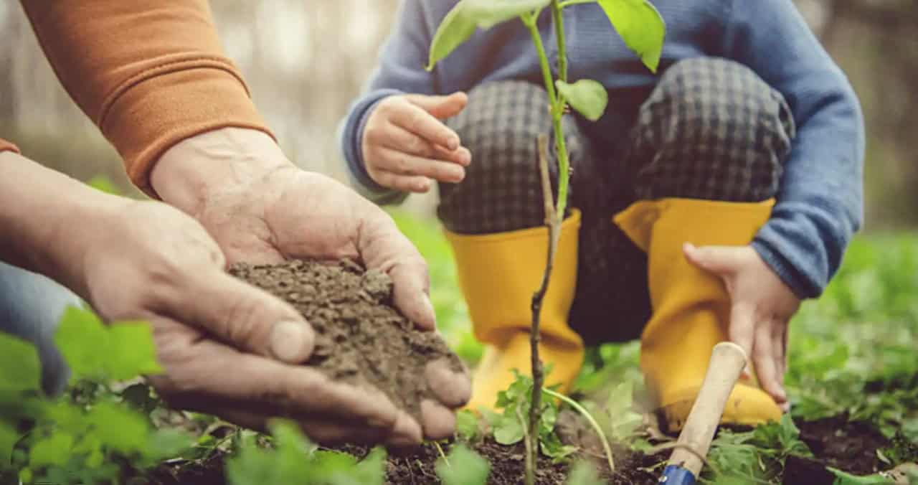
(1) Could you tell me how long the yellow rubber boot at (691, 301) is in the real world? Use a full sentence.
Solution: Tip to tip, the yellow rubber boot at (691, 301) measures about 6.7 inches.
